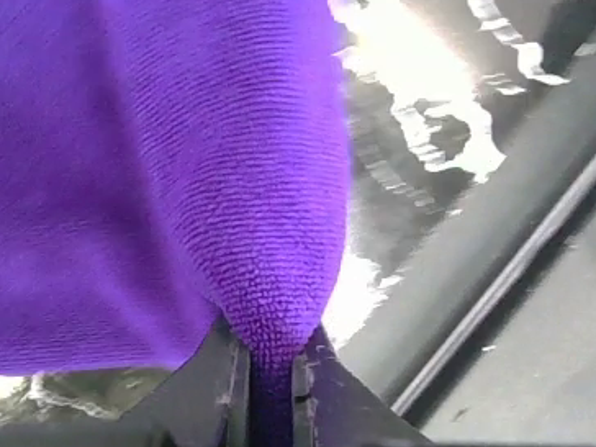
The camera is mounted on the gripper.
**Question:** Tell me how far into the scene the spot at column 31, row 385 sits, measured from the camera.
**Answer:** 181 mm.

**Question:** Quick check: how far is the spot at column 333, row 154 from the spot at column 198, row 180?
**Answer:** 27 mm.

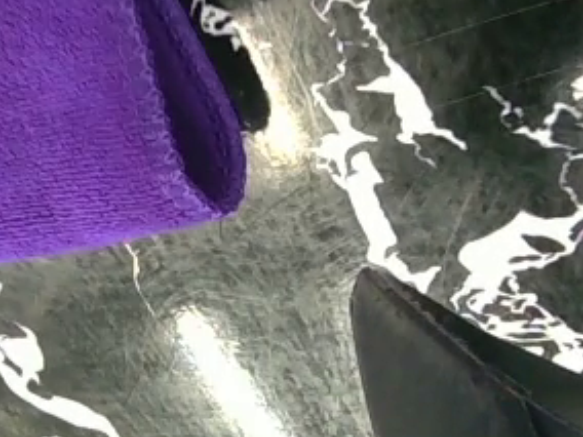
**Question:** Tell me how far into the scene the spot at column 222, row 228 sits, measured from the camera.
**Answer:** 179 mm.

**Question:** Quick check: how far is the spot at column 74, row 113 from the spot at column 434, row 156?
**Answer:** 69 mm.

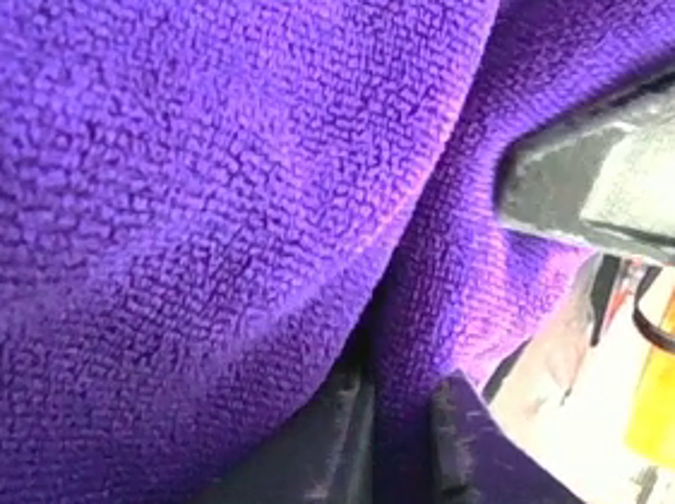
**Question:** Tell me how far into the scene the spot at column 387, row 82 sits, measured from the camera.
**Answer:** 105 mm.

**Question:** Quick check: how far is the spot at column 75, row 315 from the spot at column 70, row 478?
**Answer:** 20 mm.

